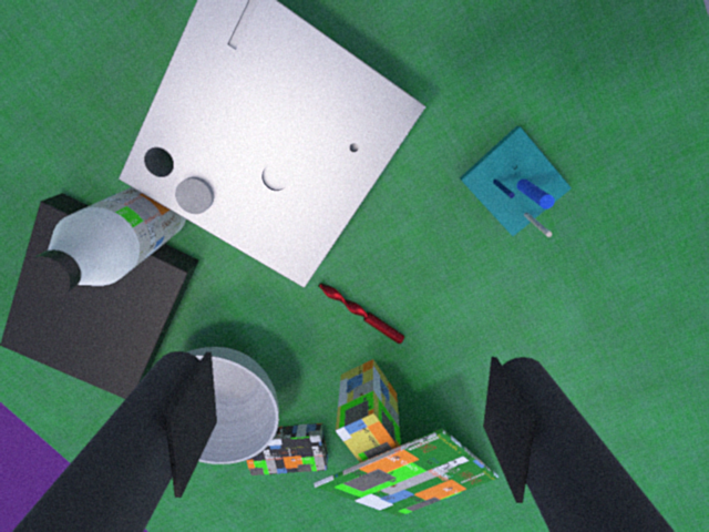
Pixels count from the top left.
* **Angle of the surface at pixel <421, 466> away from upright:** 62°
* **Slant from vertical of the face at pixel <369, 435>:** 90°
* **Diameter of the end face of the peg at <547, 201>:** 0.01 m
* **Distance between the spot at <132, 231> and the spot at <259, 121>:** 0.13 m
